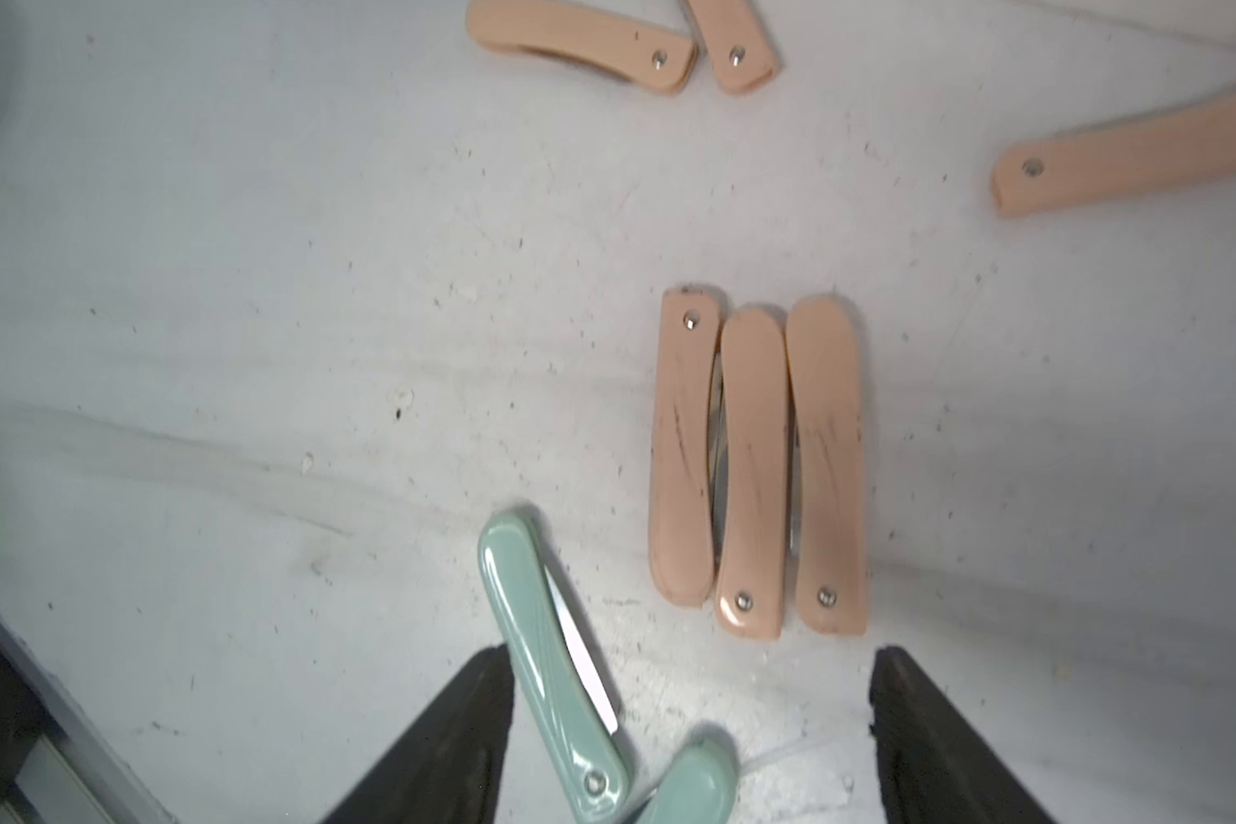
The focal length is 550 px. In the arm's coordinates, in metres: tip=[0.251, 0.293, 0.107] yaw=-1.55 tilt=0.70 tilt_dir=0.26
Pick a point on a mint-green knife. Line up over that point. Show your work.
Mint-green knife: pixel (552, 639)
Going straight down, the gripper lands at: (743, 595)
Error right in the picture ≈ -0.065 m
Error up in the picture ≈ -0.016 m
Picture right, in the arm's axes = (cos(yaw), sin(yaw)) = (cos(-1.55), sin(-1.55)) = (0.021, -1.000)
Picture up, in the arm's axes = (-sin(yaw), cos(yaw)) = (1.000, 0.021)
Move = error right × picture right + error up × picture up = -0.065 × (0.021, -1.000) + (-0.016) × (1.000, 0.021) = (-0.017, 0.065) m
New position = tip + move = (0.251, 0.293) + (-0.017, 0.065) = (0.234, 0.358) m
Length of the move = √((-0.017)² + 0.065²) = 0.067 m
Already lined up (within 0.02 m)? 0.067 ≥ 0.02, so no
